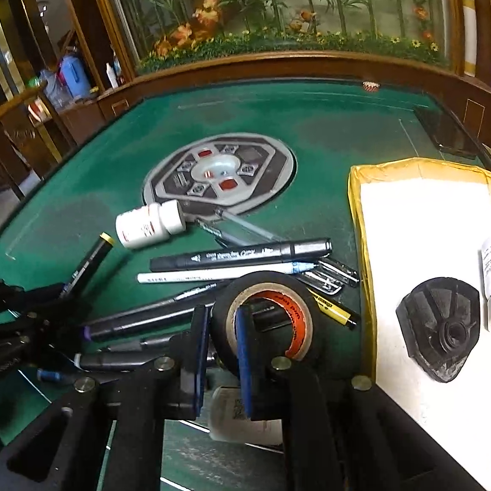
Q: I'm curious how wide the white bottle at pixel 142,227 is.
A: I'd say 3.6 cm.
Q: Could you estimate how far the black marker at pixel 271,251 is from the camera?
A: Around 18.2 cm.
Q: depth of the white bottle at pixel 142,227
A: Roughly 22.7 cm from the viewpoint.
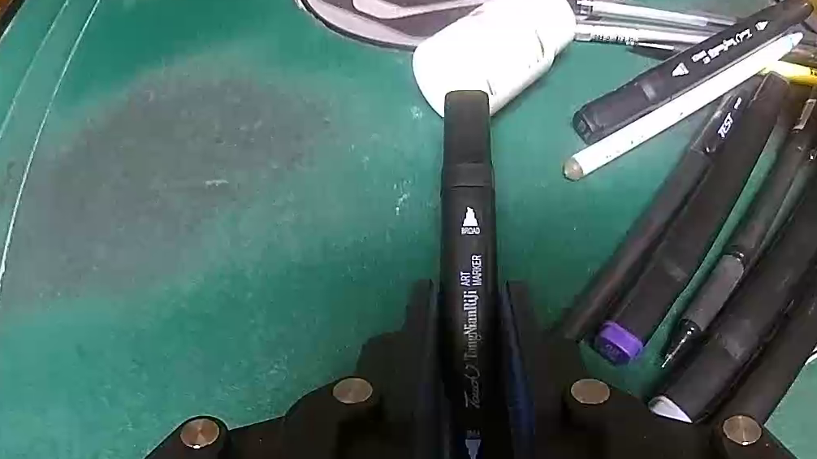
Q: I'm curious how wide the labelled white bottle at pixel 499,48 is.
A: I'd say 3.4 cm.
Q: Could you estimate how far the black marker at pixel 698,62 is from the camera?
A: Around 17.9 cm.
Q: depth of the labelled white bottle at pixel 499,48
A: Roughly 16.9 cm from the viewpoint.
